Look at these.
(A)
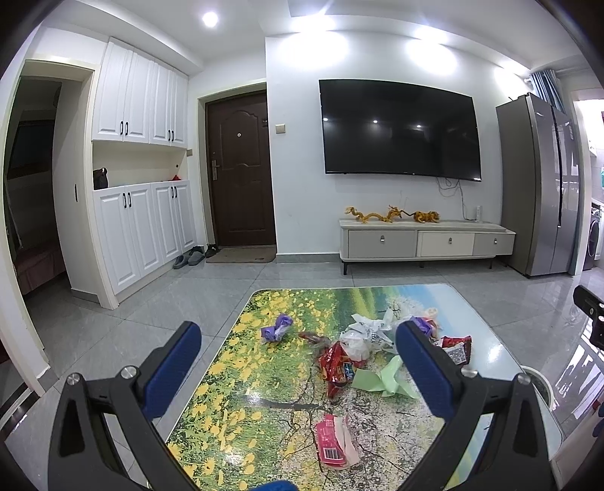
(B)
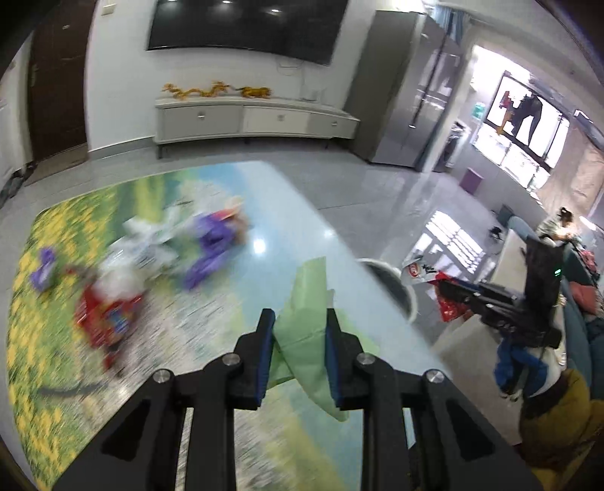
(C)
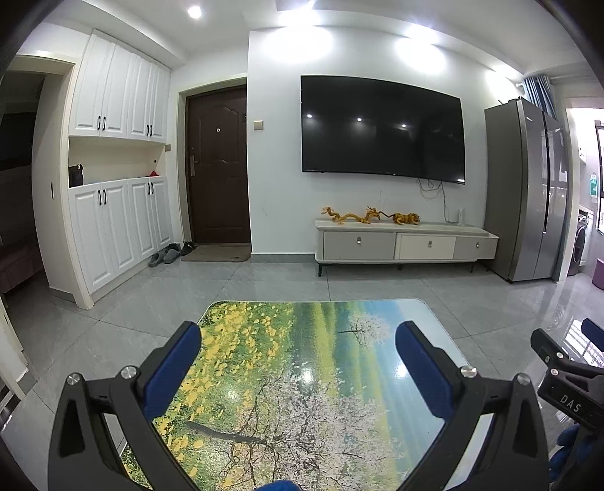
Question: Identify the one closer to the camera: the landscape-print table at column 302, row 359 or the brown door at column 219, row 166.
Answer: the landscape-print table

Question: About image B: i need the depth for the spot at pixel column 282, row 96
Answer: 1.73 m

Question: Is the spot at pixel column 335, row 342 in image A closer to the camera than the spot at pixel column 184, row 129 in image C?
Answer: yes

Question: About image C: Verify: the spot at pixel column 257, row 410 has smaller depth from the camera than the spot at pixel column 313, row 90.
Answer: yes

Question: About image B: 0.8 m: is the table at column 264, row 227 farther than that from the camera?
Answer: no

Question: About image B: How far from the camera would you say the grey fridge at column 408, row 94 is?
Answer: 1.58 m

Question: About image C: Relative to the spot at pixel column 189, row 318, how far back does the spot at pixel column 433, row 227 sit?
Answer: 0.47 m

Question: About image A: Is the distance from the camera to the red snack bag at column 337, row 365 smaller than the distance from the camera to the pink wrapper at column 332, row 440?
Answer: no

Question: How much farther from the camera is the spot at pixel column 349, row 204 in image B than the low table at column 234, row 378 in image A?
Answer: 1.07 m

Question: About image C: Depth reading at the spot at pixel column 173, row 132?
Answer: 2.19 m

